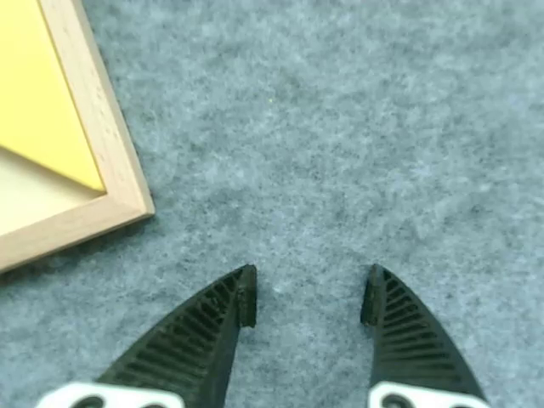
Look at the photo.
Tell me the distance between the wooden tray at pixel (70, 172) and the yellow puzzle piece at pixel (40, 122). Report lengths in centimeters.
1.7
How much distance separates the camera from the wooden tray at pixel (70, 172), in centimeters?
11.6
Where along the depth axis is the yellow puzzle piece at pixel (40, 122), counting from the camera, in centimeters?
11.6
